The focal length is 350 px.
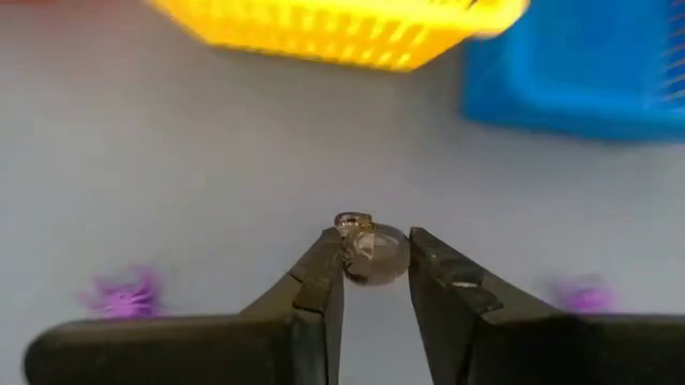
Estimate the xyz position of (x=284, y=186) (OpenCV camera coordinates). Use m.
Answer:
(-0.022, -0.002, 0.139)

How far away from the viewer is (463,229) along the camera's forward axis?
143 millimetres

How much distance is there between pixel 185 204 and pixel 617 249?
18.1cm

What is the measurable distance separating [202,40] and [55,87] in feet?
0.199

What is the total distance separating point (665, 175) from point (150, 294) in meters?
0.223

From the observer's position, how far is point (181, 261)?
0.132 meters

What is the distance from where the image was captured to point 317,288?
0.069 metres

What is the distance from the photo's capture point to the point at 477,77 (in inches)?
4.92

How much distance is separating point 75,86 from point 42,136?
0.023 m

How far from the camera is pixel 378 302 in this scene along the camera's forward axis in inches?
5.40

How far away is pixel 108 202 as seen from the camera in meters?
0.132

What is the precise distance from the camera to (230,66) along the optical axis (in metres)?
0.143

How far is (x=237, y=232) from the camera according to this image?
13.5 cm

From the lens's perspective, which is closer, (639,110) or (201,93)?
(639,110)

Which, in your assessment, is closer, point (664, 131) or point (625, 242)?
point (664, 131)

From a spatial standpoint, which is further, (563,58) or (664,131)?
(563,58)

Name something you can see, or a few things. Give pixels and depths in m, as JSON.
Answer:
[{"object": "small dark round trinket", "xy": [374, 255], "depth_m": 0.101}]

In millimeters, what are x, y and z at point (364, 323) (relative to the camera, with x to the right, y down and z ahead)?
(9, 51, 136)
